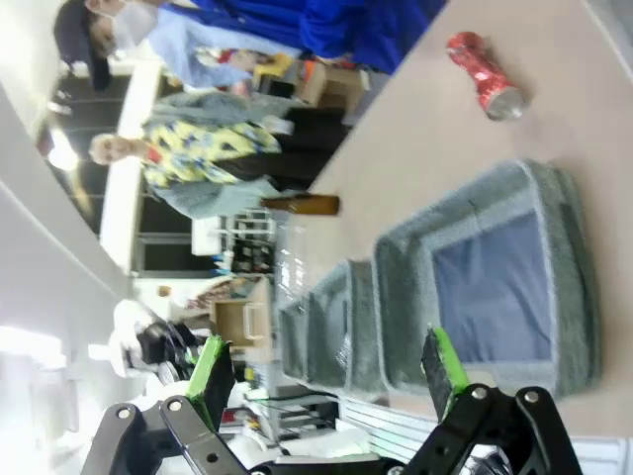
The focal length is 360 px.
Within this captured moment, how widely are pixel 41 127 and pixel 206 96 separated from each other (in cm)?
347.4

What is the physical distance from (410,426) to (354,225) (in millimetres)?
495

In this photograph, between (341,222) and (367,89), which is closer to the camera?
(341,222)

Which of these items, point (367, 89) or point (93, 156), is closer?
point (93, 156)

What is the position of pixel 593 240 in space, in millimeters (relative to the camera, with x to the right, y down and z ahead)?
(257, -3, 262)

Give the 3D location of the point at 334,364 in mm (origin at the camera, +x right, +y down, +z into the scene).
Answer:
(40, 268, 770)

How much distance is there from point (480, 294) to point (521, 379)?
0.12m

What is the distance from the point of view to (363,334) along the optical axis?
52.7 centimetres

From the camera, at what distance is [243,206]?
158.4 centimetres

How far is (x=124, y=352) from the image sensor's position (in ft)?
1.96

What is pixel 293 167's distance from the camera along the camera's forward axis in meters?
1.39

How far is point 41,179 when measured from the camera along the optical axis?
2.29 metres

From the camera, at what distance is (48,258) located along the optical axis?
247.0 cm

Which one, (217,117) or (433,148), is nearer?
(433,148)

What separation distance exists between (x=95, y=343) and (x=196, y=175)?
10.519ft

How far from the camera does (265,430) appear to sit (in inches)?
88.94

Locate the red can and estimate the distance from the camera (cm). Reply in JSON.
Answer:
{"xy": [482, 70], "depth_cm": 34.1}

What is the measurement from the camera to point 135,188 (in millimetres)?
5019
